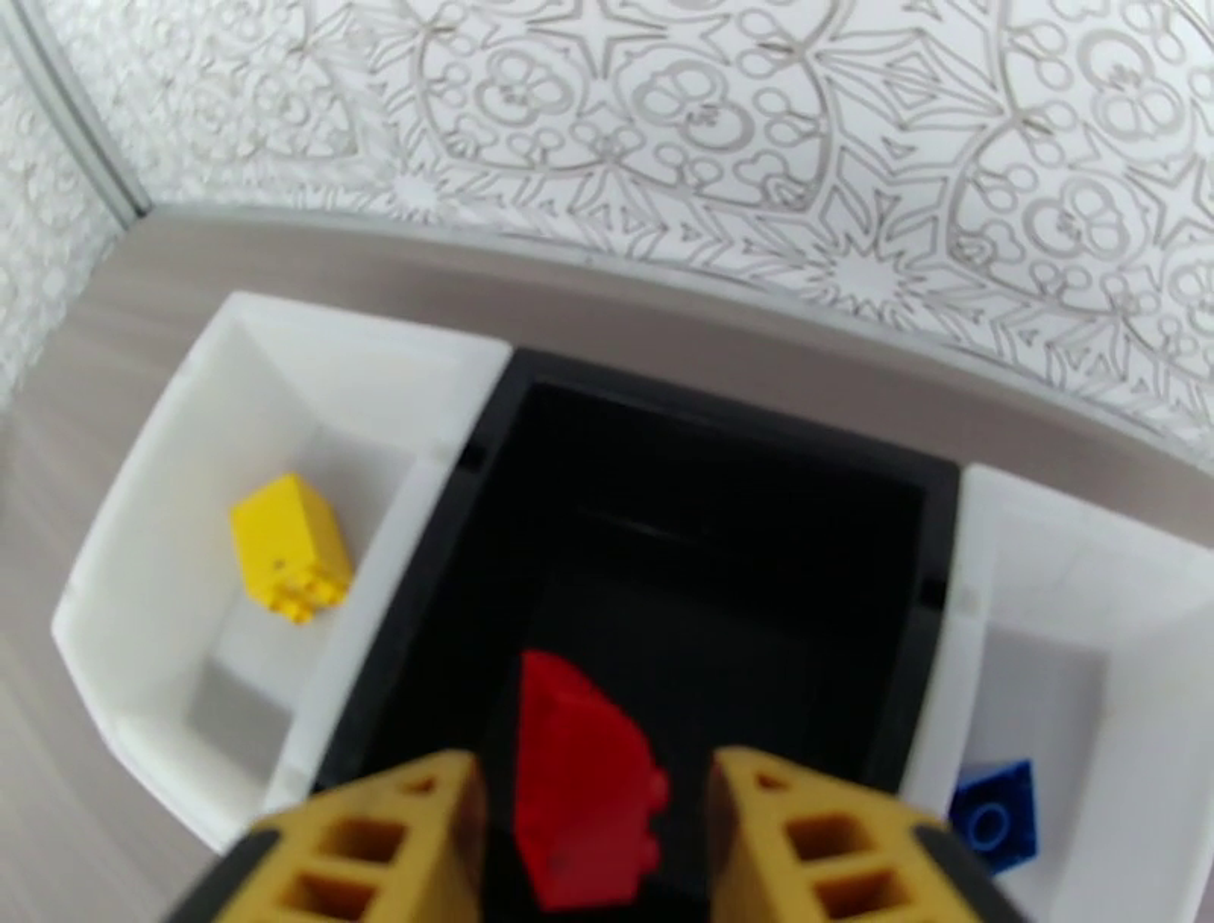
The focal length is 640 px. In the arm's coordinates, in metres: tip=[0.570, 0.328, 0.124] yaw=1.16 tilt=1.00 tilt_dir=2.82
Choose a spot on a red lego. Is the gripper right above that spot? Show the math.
Red lego: pixel (597, 870)
Spot straight below the gripper: (630, 784)
Gap right in the picture ≈ -0.006 m
Gap up in the picture ≈ -0.018 m
Picture right, in the arm's axes = (cos(yaw), sin(yaw)) = (cos(1.16), sin(1.16)) = (0.399, 0.917)
Picture up, in the arm's axes = (-sin(yaw), cos(yaw)) = (-0.917, 0.399)
Move = gap right · picture right + gap up · picture up = -0.006 · (0.399, 0.917) + (-0.018) · (-0.917, 0.399) = (0.014, -0.013) m
Target = tip + move = (0.570, 0.328) + (0.014, -0.013) = (0.584, 0.315) m
Distance to move = √(0.014² + (-0.013)²) = 0.019 m
Lined up (within 0.02 m)? 0.019 < 0.02, so yes
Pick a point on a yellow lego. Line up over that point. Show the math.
Yellow lego: pixel (296, 571)
Spot straight below the gripper: (630, 784)
Gap right in the picture ≈ -0.114 m
Gap up in the picture ≈ 0.064 m
Picture right, in the arm's axes = (cos(yaw), sin(yaw)) = (cos(1.16), sin(1.16)) = (0.399, 0.917)
Picture up, in the arm's axes = (-sin(yaw), cos(yaw)) = (-0.917, 0.399)
Move = gap right · picture right + gap up · picture up = -0.114 · (0.399, 0.917) + 0.064 · (-0.917, 0.399) = (-0.104, -0.079) m
Target = tip + move = (0.570, 0.328) + (-0.104, -0.079) = (0.466, 0.249) m
Distance to move = √((-0.104)² + (-0.079)²) = 0.131 m
Already lined up (within 0.02 m)? 0.131 ≥ 0.02, so no
